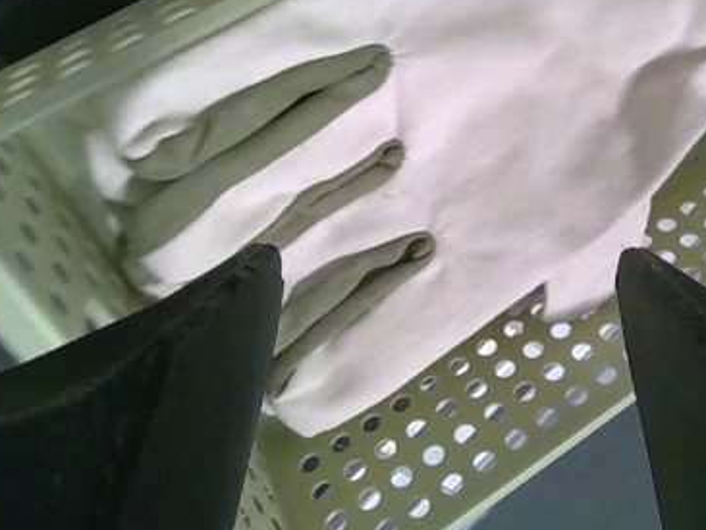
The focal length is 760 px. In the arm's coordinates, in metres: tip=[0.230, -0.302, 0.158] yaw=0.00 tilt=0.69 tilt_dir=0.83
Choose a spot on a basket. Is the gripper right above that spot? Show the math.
Basket: at (344, 505)
Spot straight below the gripper: (297, 124)
Error right in the picture ≈ 0.007 m
Error up in the picture ≈ -0.157 m
Picture right, in the arm's axes = (cos(yaw), sin(yaw)) = (cos(0.00), sin(0.00)) = (1.000, 0.000)
Picture up, in the arm's axes = (-sin(yaw), cos(yaw)) = (0.000, 1.000)
Move = error right × picture right + error up × picture up = 0.007 × (1.000, 0.000) + (-0.157) × (0.000, 1.000) = (0.007, -0.157) m
New position = tip + move = (0.230, -0.302) + (0.007, -0.157) = (0.237, -0.459) m
Distance to move = √(0.007² + (-0.157)²) = 0.157 m
Lined up (within 0.02 m)? 0.157 ≥ 0.02, so no
